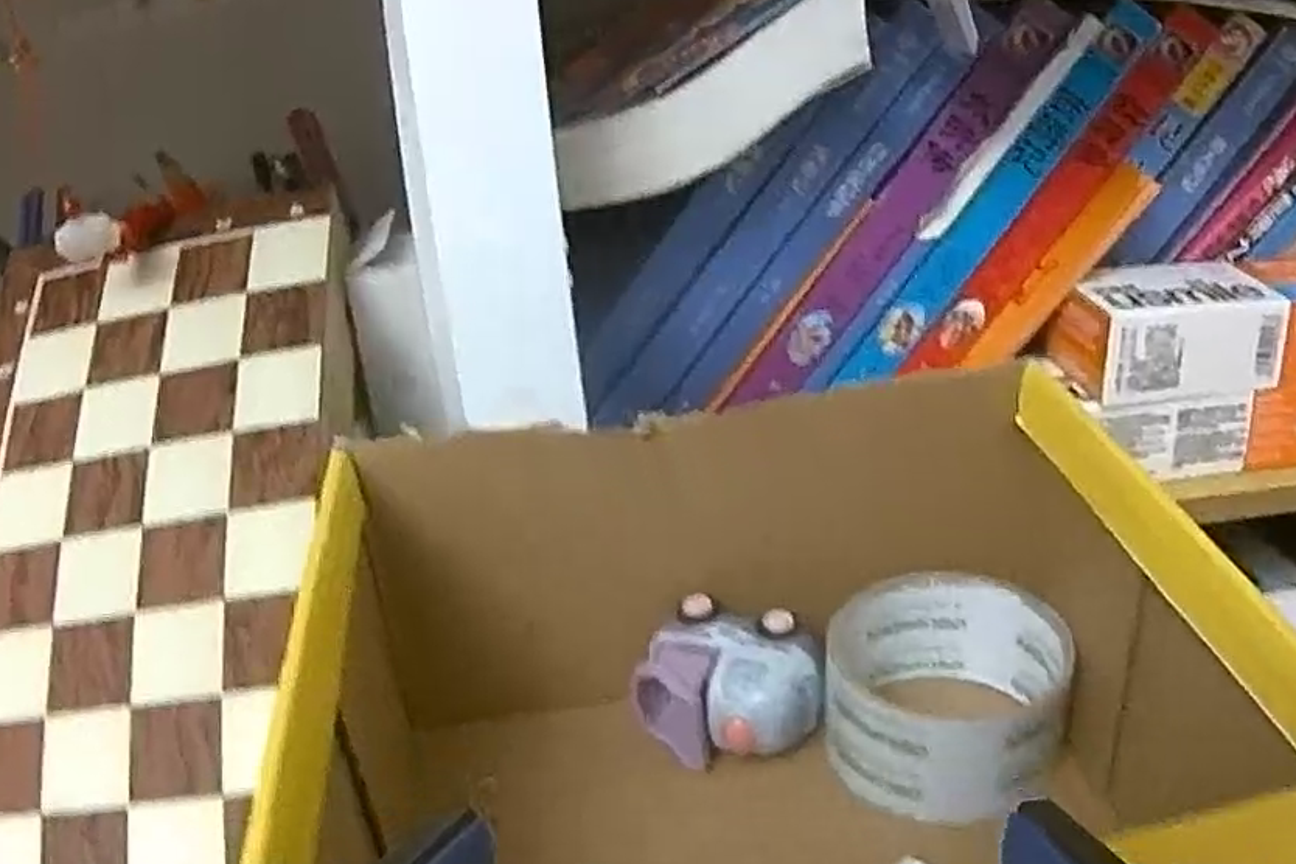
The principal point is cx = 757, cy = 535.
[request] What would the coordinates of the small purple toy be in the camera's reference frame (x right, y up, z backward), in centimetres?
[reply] (-1.1, -4.5, -37.9)
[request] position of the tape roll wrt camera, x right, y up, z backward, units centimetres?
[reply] (6.0, -2.9, -41.8)
